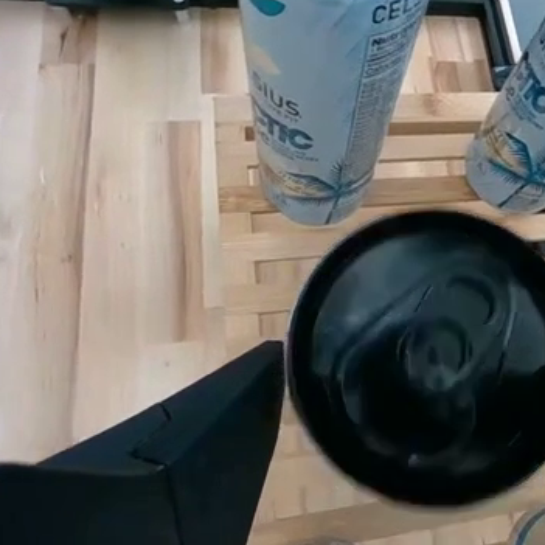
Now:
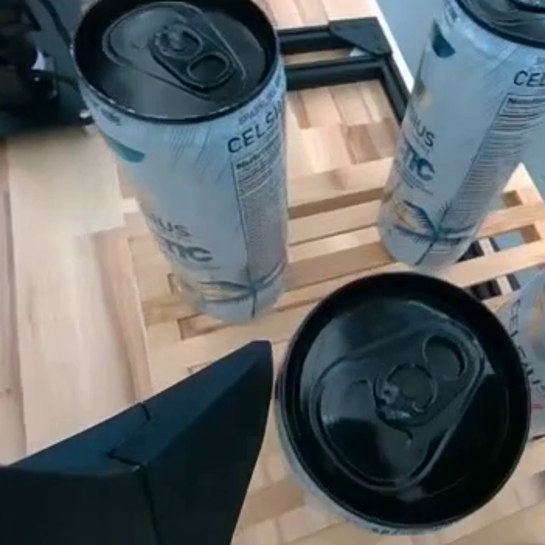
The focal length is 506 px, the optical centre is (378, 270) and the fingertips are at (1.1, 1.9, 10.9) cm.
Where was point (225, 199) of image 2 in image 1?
[348, 79]
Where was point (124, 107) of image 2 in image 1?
out of view
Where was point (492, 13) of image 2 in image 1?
out of view
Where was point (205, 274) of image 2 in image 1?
[296, 164]
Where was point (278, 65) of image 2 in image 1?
out of view
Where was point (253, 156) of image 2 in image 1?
[392, 34]
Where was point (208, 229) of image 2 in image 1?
[320, 110]
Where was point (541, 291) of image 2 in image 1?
out of view
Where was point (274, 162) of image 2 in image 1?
[405, 49]
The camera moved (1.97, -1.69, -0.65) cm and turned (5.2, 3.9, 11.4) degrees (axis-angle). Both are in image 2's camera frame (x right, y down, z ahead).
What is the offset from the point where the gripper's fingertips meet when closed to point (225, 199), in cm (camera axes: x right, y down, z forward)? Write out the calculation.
In image 1: (348, 79)
Lens distortion: small
With the camera's turn undone = (348, 79) rotated by (-5.2, -3.9, -11.4) degrees = (283, 141)
Disparity in x = 283 − 225 = 58 px
Pixels from centre = 283 − 378 = -95 px
Depth = (focal length × move right − pixels from centre × move ahead) / disparity = (506 × 1.97 − (-95) × (-0.65)) / 58 = (996.82 − 61.75) / 58 = 935.07 / 58 = 16.1 cm
Right of the camera = (x − centre x) × depth / focal length = (225 − 378) × 16.1 / 506 = -4.9 cm
Down from the camera = (y − centre y) × depth / focal length = (199 − 270) × 16.1 / 506 = -2.3 cm
Offset = (right, down, depth) − fingertips = (-4.9, -2.3, 16.1) − (1.1, 1.9, 10.9) = (-6.0, -4.2, 5.2) cm
Between the fingers? no
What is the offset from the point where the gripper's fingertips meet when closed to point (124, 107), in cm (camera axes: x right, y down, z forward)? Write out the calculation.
In image 1: out of view, so can't triangulate
Depth ≈ 12.9 cm
Right of the camera = (x − centre x) × depth / focal length = (124 − 378) × 12.9 / 506 = -6.5 cm
Down from the camera = (y − centre y) × depth / focal length = (107 − 270) × 12.9 / 506 = -4.2 cm
Offset = (right, down, depth) − fingertips = (-6.5, -4.2, 12.9) − (1.1, 1.9, 10.9) = (-7.6, -6.1, 2.0) cm
Between the fingers? no
